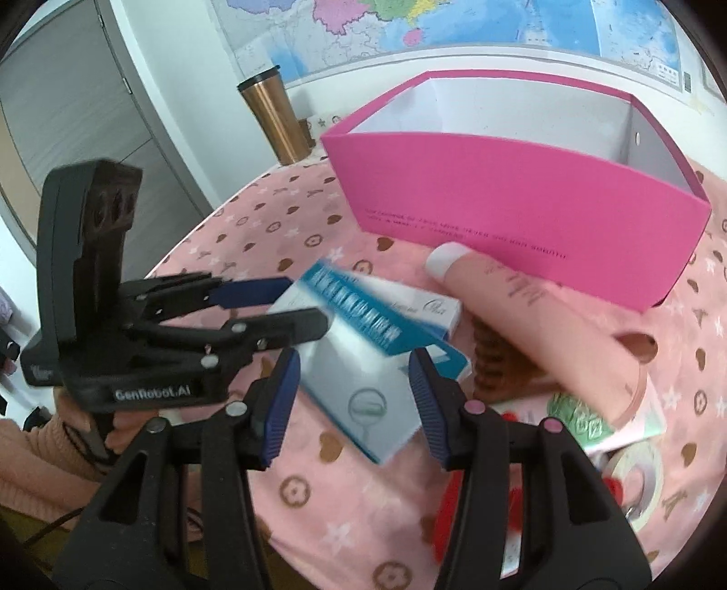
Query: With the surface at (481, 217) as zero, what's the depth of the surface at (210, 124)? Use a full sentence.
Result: Taking the surface at (481, 217) as the reference, the surface at (210, 124) is farther away by 63.5 cm.
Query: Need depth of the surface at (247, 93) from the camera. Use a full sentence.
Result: The estimated depth of the surface at (247, 93) from the camera is 36.6 cm.
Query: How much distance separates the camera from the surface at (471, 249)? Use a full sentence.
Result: The estimated depth of the surface at (471, 249) from the camera is 17.6 cm.
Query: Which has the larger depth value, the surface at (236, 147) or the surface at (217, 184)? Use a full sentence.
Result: For the surface at (236, 147) versus the surface at (217, 184), the deeper object is the surface at (217, 184).
